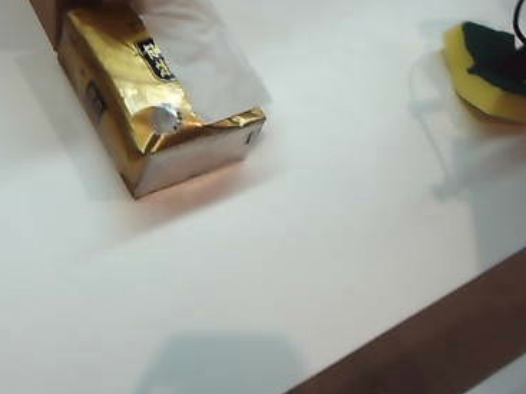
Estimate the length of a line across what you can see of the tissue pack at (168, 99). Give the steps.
True size ≈ 13.7 cm
Edges: (117, 6), (207, 171)
Size in the image = sqrt((207 - 117)^2 + (171 - 6)^2) = 188 px
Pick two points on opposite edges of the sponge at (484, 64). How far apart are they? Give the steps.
True size ≈ 10.5 cm
Edges: (460, 24), (520, 122)
Size in the image = sqrt((520 - 460)^2 + (122 - 24)^2) = 115 px
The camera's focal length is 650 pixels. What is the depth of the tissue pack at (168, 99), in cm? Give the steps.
Distance = focal length * true size / size in the image = 650 * 13.7 / 188 = 47.4 cm
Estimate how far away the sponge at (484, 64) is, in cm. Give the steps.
Distance = focal length * true size / size in the image = 650 * 10.5 / 115 = 59.3 cm
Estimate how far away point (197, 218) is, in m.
0.47
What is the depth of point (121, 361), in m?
0.41
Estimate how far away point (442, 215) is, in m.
0.53
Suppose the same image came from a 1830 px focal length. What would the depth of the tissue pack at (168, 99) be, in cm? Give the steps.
Distance = focal length * true size / size in the image = 1830 * 13.7 / 188 = 133.4 cm
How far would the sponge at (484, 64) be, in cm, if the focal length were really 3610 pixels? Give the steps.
Distance = focal length * true size / size in the image = 3610 * 10.5 / 115 = 329.6 cm
